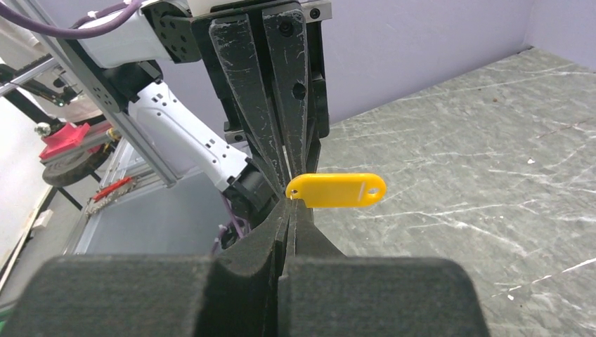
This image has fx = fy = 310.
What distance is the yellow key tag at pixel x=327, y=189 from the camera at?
14.4 centimeters
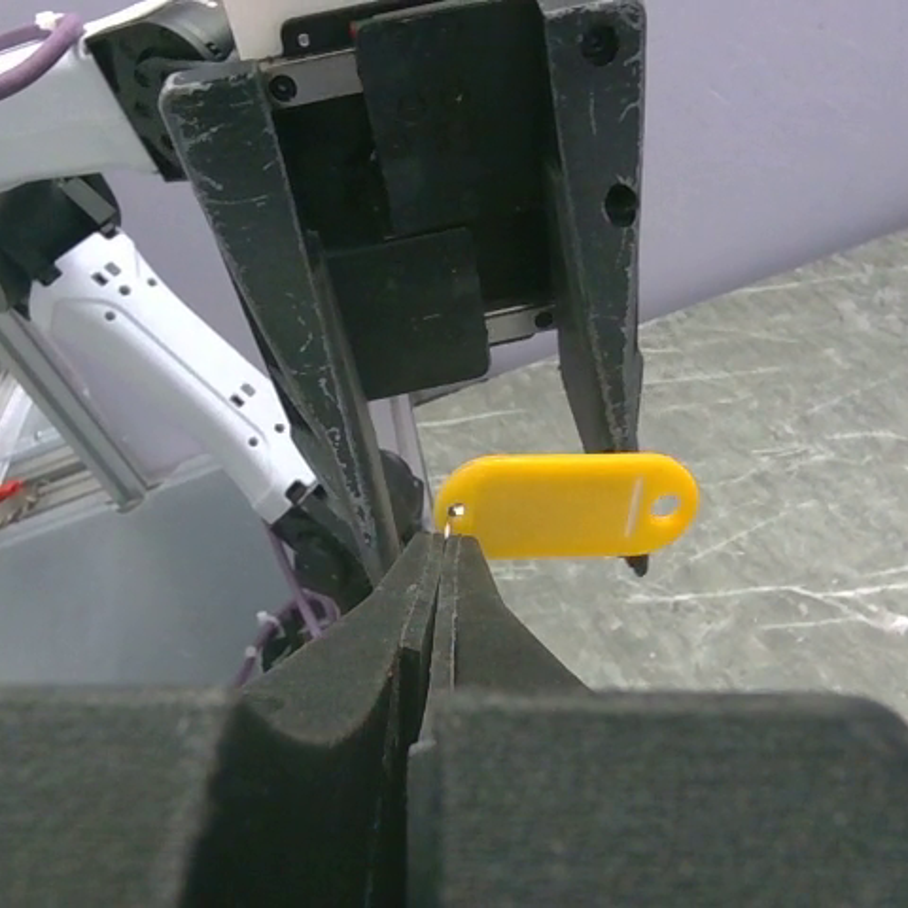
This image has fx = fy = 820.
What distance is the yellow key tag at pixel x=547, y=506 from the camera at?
14.7 centimeters
